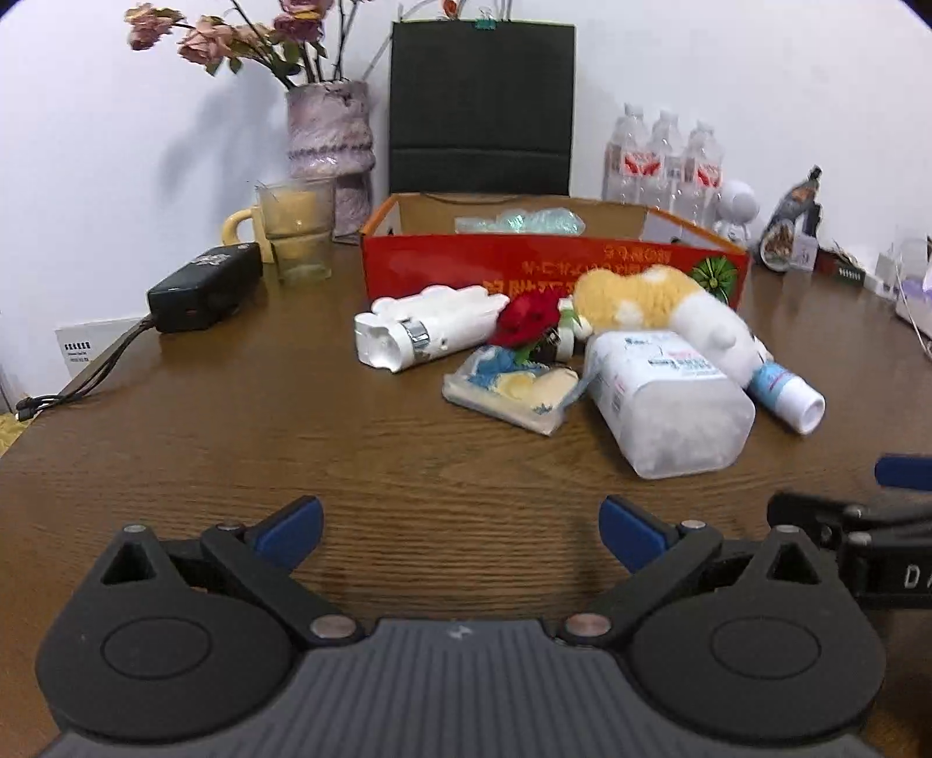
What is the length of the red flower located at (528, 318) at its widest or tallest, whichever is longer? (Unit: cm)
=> It's 5.7 cm long.
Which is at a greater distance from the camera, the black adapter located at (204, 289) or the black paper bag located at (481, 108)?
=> The black paper bag is more distant.
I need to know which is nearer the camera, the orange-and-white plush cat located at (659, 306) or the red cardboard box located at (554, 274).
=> The orange-and-white plush cat is the nearer one.
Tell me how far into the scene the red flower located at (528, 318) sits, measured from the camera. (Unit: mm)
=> 256 mm or so.
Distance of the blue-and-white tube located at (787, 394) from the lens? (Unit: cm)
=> That's 21.5 cm.
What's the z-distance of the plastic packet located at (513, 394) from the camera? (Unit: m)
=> Close to 0.224 m.
